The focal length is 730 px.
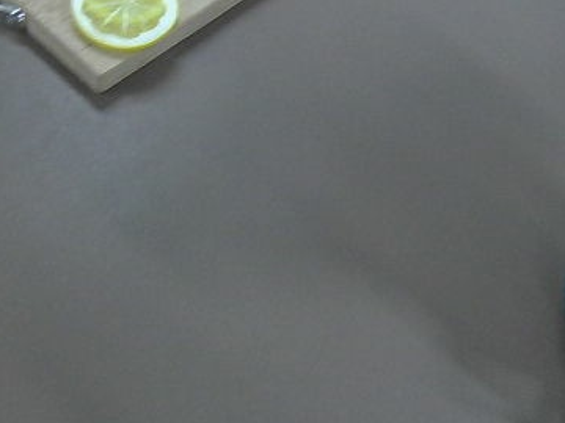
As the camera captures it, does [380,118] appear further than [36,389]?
Yes

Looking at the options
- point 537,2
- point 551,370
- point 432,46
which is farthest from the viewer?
point 537,2

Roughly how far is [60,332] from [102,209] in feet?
0.22

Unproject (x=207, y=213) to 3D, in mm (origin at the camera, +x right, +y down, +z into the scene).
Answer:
(-39, 1, 383)

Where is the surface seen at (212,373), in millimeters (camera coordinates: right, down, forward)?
(-32, 75, 343)

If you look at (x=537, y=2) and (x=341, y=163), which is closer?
(x=341, y=163)

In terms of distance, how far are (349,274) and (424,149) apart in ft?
0.33

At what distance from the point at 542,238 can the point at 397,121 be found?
108mm

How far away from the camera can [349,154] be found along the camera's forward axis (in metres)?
0.42

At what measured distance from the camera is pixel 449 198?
0.42 meters

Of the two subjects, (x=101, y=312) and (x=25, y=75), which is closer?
(x=101, y=312)

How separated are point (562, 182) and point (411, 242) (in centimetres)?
11.4

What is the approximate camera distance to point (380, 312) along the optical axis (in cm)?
37.5

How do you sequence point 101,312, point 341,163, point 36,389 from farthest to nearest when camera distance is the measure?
1. point 341,163
2. point 101,312
3. point 36,389

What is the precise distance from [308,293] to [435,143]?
0.432 ft

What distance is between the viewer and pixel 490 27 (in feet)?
1.63

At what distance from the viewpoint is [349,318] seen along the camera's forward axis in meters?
0.37

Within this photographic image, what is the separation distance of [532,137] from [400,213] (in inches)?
4.47

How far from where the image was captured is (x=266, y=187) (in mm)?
398

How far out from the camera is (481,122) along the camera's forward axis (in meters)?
0.45

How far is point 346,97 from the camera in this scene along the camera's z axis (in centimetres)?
44.0

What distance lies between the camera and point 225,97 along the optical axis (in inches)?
16.59

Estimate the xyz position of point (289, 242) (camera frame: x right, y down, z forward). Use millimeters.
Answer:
(4, 16, 384)
